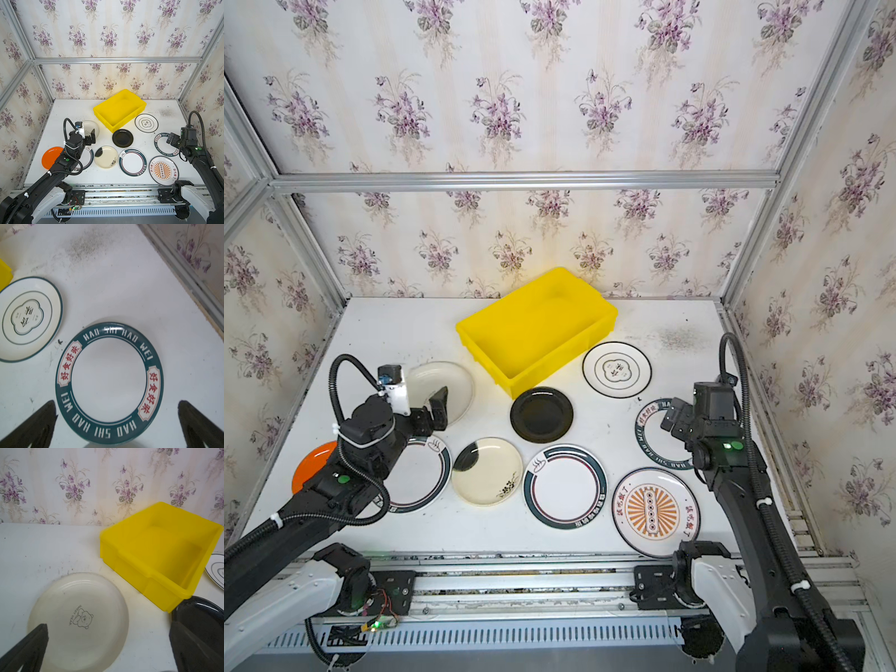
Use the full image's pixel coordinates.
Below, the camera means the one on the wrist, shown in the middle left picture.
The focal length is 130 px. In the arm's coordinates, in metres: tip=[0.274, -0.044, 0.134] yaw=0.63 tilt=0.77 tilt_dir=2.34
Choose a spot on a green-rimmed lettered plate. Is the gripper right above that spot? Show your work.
Green-rimmed lettered plate: pixel (108, 375)
Spot straight below the gripper: (124, 389)
Error right in the picture: about -0.028 m
Error up in the picture: about 0.021 m
Picture right, in the arm's axes = (cos(yaw), sin(yaw)) = (cos(0.63), sin(0.63)) = (0.808, 0.589)
Picture up, in the arm's axes = (-sin(yaw), cos(yaw)) = (-0.589, 0.808)
Move = error right * picture right + error up * picture up = -0.028 * (0.808, 0.589) + 0.021 * (-0.589, 0.808) = (-0.035, 0.000) m
Goal = tip + move = (0.274, -0.044) + (-0.035, 0.000) = (0.239, -0.044) m
Length of the move = sqrt((-0.035)^2 + 0.000^2) = 0.035 m
Lined up (within 0.02 m)? 0.035 >= 0.02, so no
